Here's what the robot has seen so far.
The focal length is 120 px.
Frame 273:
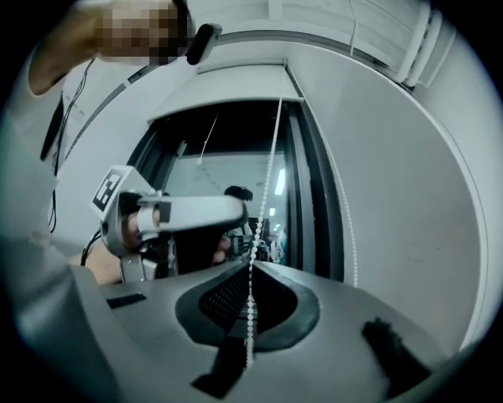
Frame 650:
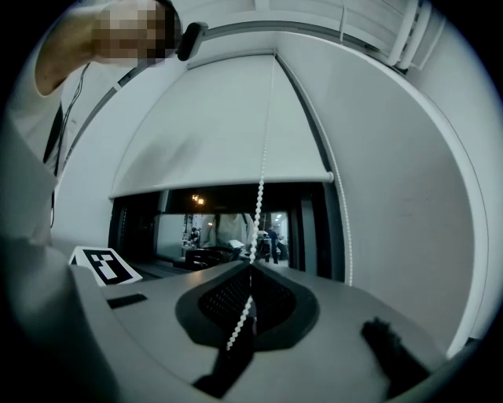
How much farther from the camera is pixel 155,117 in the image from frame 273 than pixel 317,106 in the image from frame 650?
13.9 cm
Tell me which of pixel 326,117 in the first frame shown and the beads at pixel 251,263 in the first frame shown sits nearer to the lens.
The beads at pixel 251,263 in the first frame shown
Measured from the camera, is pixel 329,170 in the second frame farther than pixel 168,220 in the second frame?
No
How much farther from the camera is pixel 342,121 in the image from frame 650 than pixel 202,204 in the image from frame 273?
8.2 cm
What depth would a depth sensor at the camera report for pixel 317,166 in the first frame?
26.5 cm
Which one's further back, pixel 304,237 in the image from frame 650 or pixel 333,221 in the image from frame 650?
Pixel 304,237 in the image from frame 650
